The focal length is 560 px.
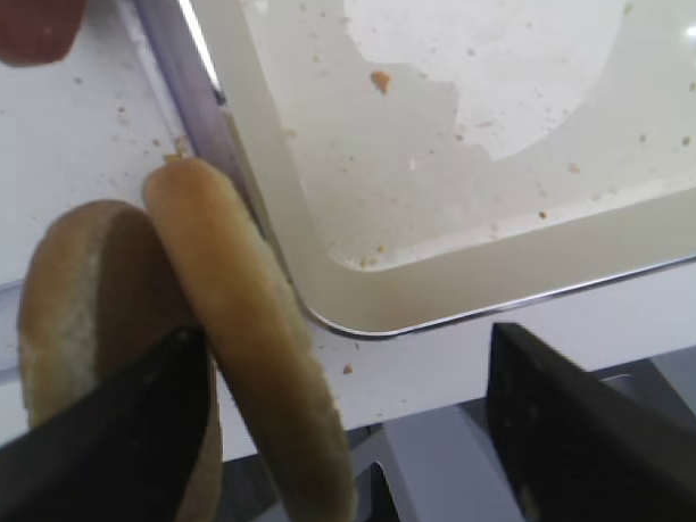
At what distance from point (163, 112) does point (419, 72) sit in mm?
75

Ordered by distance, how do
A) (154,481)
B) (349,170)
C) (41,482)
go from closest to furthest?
(41,482) → (154,481) → (349,170)

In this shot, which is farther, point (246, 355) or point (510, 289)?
point (510, 289)

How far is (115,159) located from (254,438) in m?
0.10

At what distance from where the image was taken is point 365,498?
42.1 centimetres

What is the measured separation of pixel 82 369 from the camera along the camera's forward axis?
0.10m

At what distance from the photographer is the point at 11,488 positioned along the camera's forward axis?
0.06 meters

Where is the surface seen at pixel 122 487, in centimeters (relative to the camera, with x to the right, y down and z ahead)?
(-3.1, 3.1, 7.8)

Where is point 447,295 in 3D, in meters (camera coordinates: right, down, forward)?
(0.031, 0.011, 0.177)

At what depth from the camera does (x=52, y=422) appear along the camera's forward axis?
3.18 inches

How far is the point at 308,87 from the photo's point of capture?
158mm

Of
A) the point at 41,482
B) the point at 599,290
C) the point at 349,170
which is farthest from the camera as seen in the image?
the point at 599,290

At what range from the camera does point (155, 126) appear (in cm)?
16.3

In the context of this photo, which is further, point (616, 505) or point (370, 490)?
point (370, 490)

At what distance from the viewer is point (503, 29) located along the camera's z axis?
154 millimetres

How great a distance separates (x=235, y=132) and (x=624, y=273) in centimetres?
12.0

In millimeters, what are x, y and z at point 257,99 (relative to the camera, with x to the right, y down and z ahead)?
(-26, -46, 157)

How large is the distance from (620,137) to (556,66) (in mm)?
32

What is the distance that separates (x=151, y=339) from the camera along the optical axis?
125 millimetres

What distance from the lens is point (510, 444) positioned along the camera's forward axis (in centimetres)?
10.7

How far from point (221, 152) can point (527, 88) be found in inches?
3.65

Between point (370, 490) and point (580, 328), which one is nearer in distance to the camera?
point (580, 328)

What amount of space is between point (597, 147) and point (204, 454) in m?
0.14
